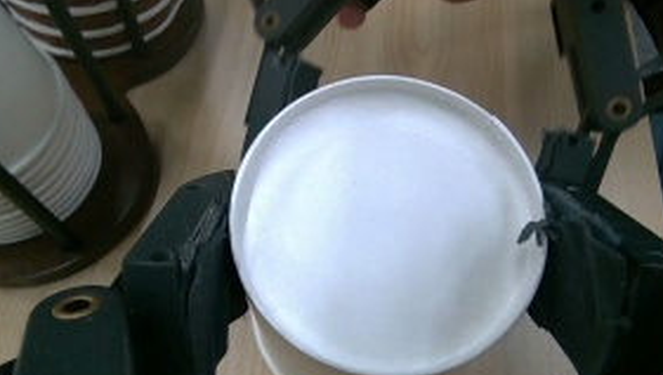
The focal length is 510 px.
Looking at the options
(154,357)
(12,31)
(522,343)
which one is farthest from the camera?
(522,343)

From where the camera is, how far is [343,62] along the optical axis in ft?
0.912

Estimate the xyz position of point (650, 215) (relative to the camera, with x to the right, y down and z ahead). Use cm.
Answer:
(15.7, 1.4, 25.2)

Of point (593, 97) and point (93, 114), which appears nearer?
point (593, 97)

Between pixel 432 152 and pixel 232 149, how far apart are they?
17.3 centimetres

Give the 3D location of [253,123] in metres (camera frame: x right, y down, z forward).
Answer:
(-0.021, -0.017, 0.139)

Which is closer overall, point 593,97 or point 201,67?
point 593,97

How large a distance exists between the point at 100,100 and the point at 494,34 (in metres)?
0.215

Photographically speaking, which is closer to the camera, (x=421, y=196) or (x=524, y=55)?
(x=421, y=196)

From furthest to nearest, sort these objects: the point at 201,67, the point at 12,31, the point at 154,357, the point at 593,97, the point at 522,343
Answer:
the point at 201,67, the point at 522,343, the point at 12,31, the point at 593,97, the point at 154,357

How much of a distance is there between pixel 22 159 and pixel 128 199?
0.052 m

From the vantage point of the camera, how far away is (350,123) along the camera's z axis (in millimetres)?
91

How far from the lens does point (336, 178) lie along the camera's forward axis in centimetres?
8.6

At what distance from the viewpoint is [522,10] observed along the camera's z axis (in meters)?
0.305

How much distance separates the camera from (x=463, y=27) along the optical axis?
0.970 ft

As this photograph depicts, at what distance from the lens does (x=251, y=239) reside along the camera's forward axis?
0.270ft

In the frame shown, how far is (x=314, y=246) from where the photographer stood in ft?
0.268

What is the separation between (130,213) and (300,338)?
171mm

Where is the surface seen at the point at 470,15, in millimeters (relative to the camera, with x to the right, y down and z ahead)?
(81, -100, 300)

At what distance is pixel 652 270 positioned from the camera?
67 millimetres

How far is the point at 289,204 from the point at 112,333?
0.033 m

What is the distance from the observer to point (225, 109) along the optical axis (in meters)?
0.260

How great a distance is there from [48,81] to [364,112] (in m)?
0.144
